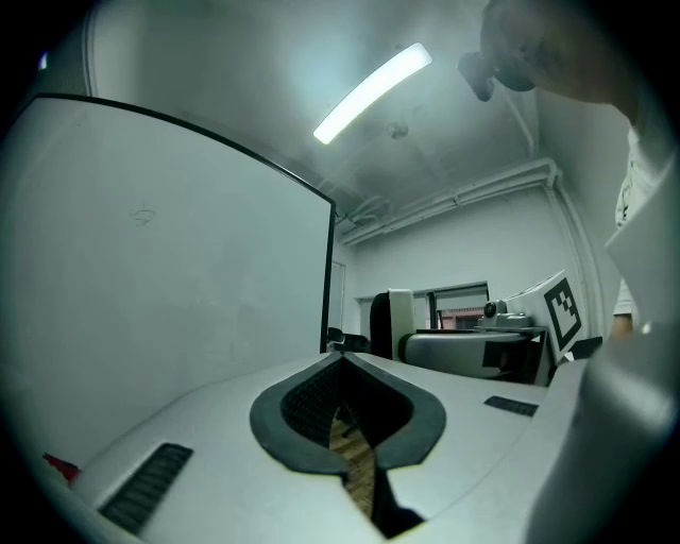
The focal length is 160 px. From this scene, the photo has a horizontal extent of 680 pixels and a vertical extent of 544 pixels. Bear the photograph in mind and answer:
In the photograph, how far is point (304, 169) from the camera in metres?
2.336

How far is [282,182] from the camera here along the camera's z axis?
1.314 ft

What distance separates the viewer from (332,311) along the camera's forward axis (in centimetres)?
276.3

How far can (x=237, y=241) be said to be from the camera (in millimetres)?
301

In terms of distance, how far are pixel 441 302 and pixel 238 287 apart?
7.788ft

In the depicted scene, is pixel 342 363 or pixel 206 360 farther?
pixel 206 360

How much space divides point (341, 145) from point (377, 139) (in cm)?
50.2

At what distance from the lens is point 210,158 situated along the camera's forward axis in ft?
0.866

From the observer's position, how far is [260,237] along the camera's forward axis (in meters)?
0.340

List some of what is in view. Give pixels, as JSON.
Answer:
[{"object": "whiteboard", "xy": [159, 276]}]

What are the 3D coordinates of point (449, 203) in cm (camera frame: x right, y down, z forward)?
(139.2, -86.4, 171.2)

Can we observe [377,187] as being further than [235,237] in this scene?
Yes

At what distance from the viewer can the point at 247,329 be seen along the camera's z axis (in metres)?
0.286

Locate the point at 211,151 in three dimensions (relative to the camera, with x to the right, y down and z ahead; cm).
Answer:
(-30.2, -28.4, 26.5)

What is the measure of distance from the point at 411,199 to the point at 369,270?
4.671 ft

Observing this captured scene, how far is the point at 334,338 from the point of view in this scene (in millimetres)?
2143

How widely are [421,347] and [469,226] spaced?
93.79 inches

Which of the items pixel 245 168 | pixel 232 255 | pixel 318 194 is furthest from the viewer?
pixel 318 194
